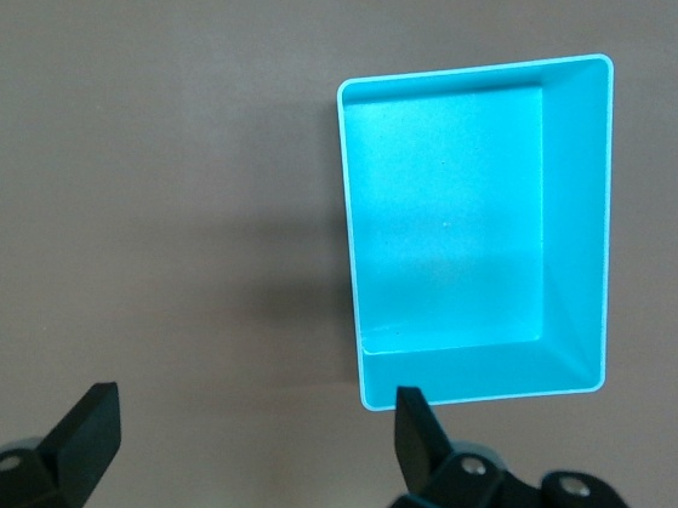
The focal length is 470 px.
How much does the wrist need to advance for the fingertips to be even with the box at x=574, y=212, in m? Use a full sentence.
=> The forward offset of the box from the gripper's fingertips along the gripper's pointing direction is 0.310 m.
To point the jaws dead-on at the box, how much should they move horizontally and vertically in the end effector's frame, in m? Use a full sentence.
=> The in-plane displacement between the gripper axis and the box amounts to 0.297 m to the right and 0.039 m up.
